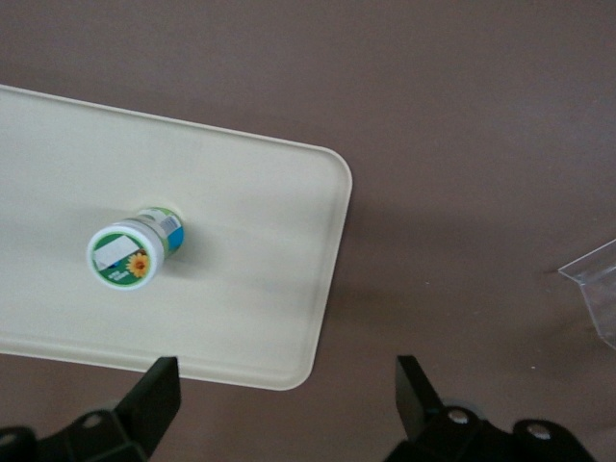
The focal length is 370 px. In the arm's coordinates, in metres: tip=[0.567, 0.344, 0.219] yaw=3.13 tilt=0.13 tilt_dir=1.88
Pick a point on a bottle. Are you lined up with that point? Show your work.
Bottle: at (128, 253)
Going straight down, the gripper lands at: (294, 229)
Gap right in the image ≈ -0.128 m
Gap up in the image ≈ 0.005 m (measured in the arm's xy plane; from this camera angle, the point appears below the landing spot)
Image right, in the arm's axes = (cos(yaw), sin(yaw)) = (cos(3.13), sin(3.13)) = (-1.000, 0.012)
Image up, in the arm's axes = (-sin(yaw), cos(yaw)) = (-0.012, -1.000)
Move = gap right × image right + gap up × image up = -0.128 × (-1.000, 0.012) + 0.005 × (-0.012, -1.000) = (0.128, -0.007) m
New position = tip + move = (0.567, 0.344) + (0.128, -0.007) = (0.695, 0.337) m
Distance to move = √(0.128² + (-0.007)²) = 0.128 m
Lined up (within 0.02 m)? 0.128 ≥ 0.02, so no
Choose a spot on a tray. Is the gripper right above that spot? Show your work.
Tray: at (280, 318)
Going straight down, the gripper lands at: (294, 229)
Gap right in the image ≈ -0.018 m
Gap up in the image ≈ -0.099 m
Image right, in the arm's axes = (cos(yaw), sin(yaw)) = (cos(3.13), sin(3.13)) = (-1.000, 0.012)
Image up, in the arm's axes = (-sin(yaw), cos(yaw)) = (-0.012, -1.000)
Move = gap right × image right + gap up × image up = -0.018 × (-1.000, 0.012) + (-0.099) × (-0.012, -1.000) = (0.019, 0.099) m
New position = tip + move = (0.567, 0.344) + (0.019, 0.099) = (0.586, 0.443) m
Distance to move = √(0.019² + 0.099²) = 0.101 m
Lined up (within 0.02 m)? 0.101 ≥ 0.02, so no
